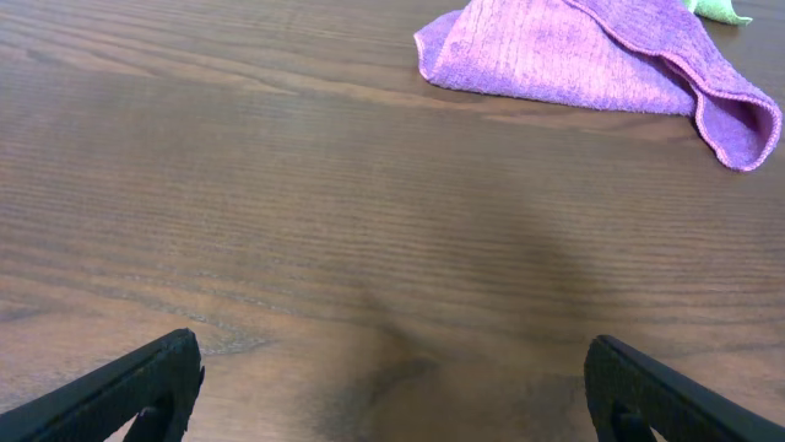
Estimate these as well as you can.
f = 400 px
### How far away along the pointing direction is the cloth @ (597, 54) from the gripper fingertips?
245 millimeters

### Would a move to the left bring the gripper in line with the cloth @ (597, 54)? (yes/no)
no

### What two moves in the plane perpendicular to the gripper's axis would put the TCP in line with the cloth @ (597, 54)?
153 millimeters right and 61 millimeters up

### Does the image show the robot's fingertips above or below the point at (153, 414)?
above

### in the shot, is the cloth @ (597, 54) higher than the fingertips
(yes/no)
yes

